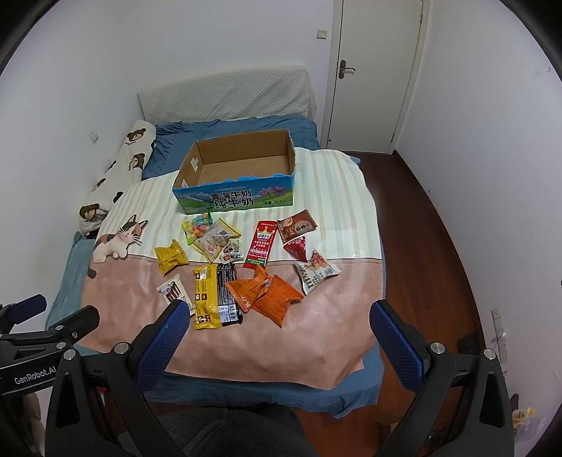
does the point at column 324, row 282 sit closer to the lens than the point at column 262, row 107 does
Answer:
Yes.
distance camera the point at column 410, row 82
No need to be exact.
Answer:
From the lens, the point at column 410, row 82 is about 1412 mm away.
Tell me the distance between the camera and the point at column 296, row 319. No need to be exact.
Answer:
Seen from the camera, the point at column 296, row 319 lies at a depth of 438 mm.
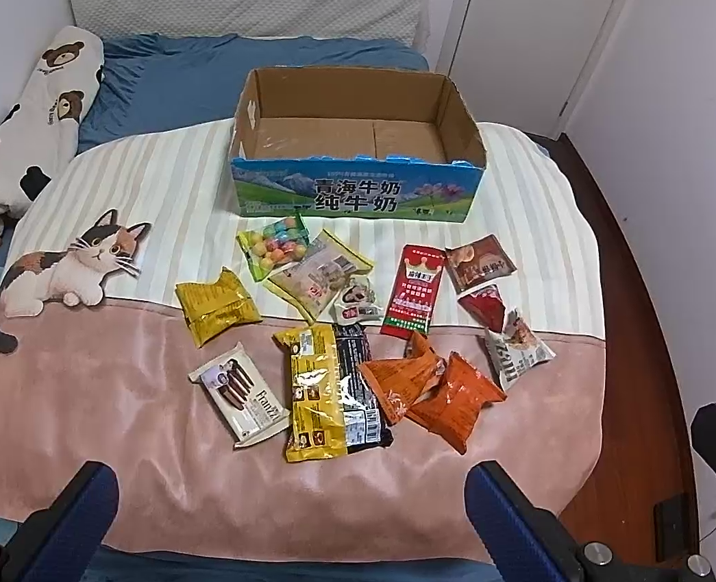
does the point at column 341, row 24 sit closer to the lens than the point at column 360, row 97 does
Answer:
No.
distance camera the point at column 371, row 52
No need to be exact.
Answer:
From the lens, the point at column 371, row 52 is about 1540 mm away.
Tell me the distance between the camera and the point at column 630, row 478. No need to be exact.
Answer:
Seen from the camera, the point at column 630, row 478 lies at a depth of 1298 mm.
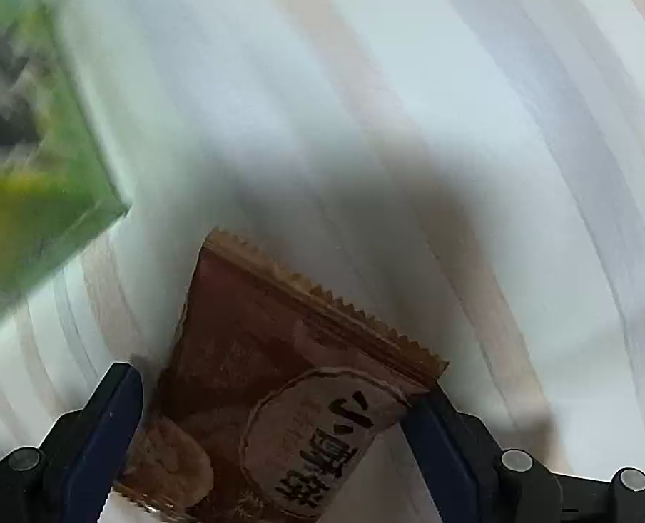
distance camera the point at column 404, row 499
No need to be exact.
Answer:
From the lens, the point at column 404, row 499 is about 102 mm away.
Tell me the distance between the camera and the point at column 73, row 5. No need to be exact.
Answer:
Seen from the camera, the point at column 73, row 5 lies at a depth of 108 mm.
